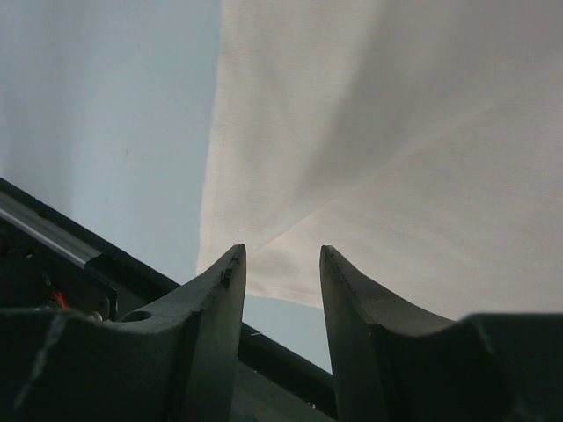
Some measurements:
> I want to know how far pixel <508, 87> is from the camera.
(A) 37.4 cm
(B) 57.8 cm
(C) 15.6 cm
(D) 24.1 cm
C
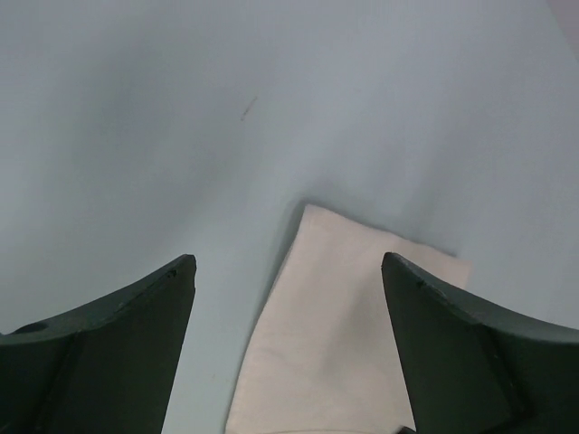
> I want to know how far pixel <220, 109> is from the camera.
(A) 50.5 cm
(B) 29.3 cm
B
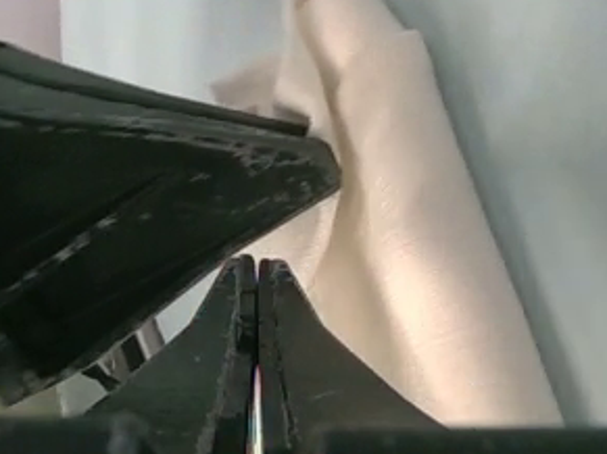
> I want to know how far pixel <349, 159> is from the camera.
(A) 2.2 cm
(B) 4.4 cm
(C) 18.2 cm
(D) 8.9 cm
C
